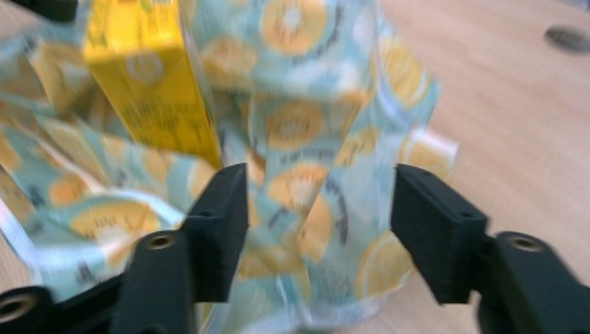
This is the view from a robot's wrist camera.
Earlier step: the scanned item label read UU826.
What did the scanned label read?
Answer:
UU826
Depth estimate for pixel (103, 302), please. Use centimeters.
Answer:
6 centimetres
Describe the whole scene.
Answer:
Two dark gripper fingers reach in from the bottom of the view over a crumpled, light blue cloth printed with yellow and orange citrus slices. A yellow carton stands at the upper left, among the folds. The light brown surface beneath shows on the right, with a dark round spot near the top corner.
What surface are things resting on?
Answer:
They are on a light brown, wood-like surface.
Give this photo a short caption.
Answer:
Gripper over lemon-patterned cloth and yellow carton
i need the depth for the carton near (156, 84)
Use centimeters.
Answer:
14 centimetres
